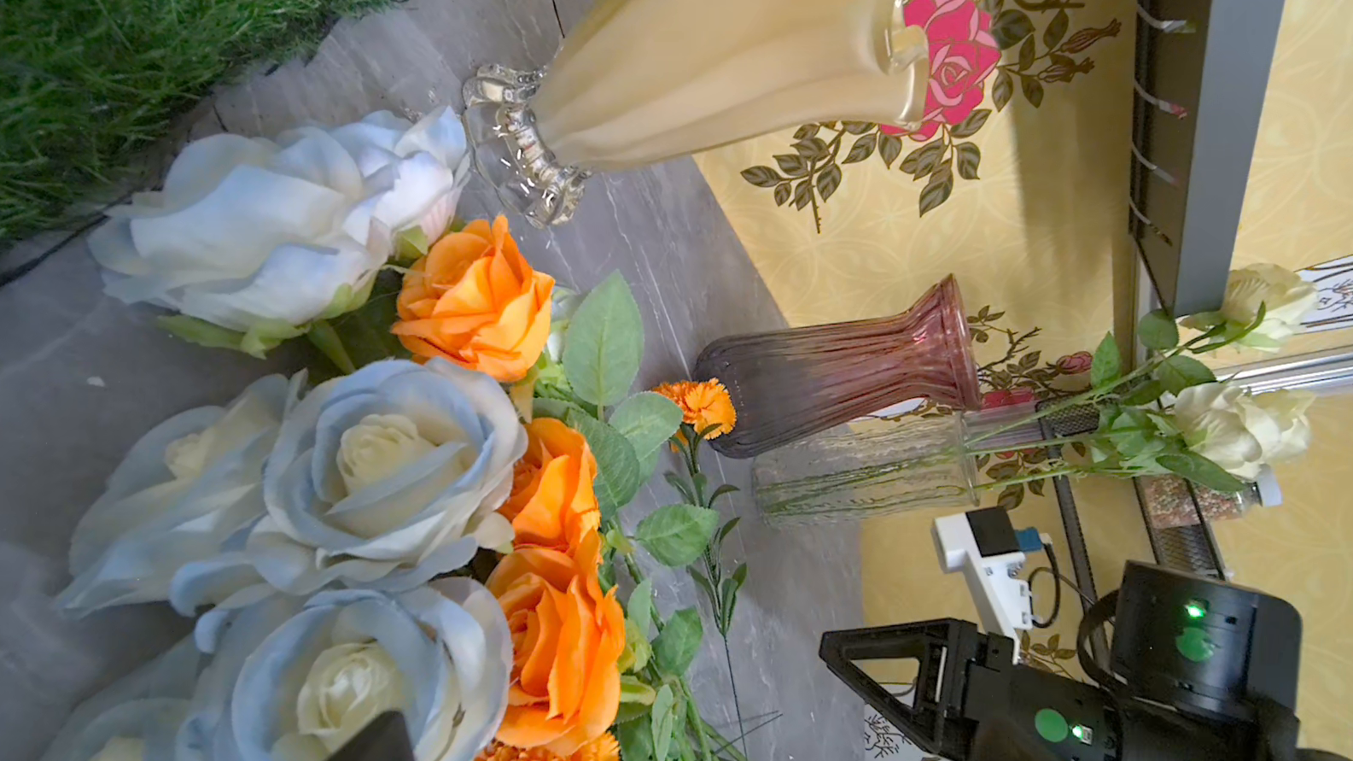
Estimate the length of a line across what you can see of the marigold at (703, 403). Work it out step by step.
Physical size ≈ 5.5 cm
Edges: (682, 382), (730, 431)
Size in the image = sqrt((730 - 682)^2 + (431 - 382)^2) = 69 px
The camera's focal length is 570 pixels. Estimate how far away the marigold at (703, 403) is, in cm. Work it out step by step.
Distance from the camera = focal length * physical size / size in the image = 570 * 5.5 / 69 = 45.4 cm
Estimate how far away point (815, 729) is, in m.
0.600
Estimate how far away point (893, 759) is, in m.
0.764
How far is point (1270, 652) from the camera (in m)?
0.280
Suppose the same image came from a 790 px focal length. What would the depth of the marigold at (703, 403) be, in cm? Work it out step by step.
Distance from the camera = focal length * physical size / size in the image = 790 * 5.5 / 69 = 63.0 cm
